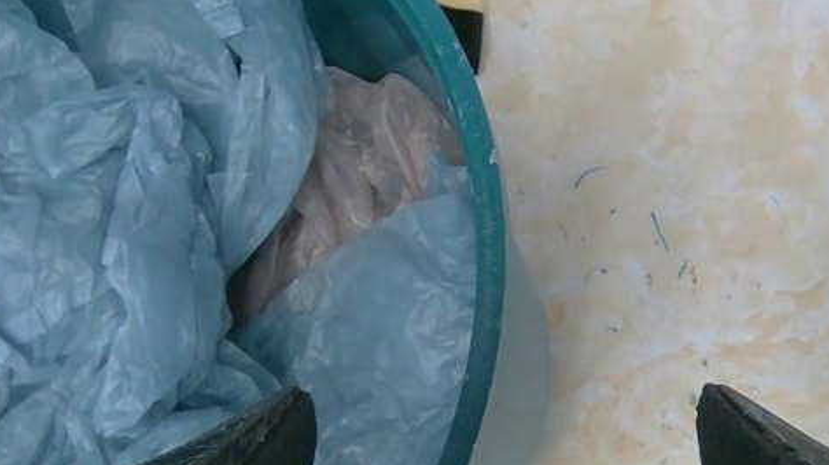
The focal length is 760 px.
whats the distance to the teal bucket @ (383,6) from the gripper fingers
Use centimetres. -> 10.9 centimeters.
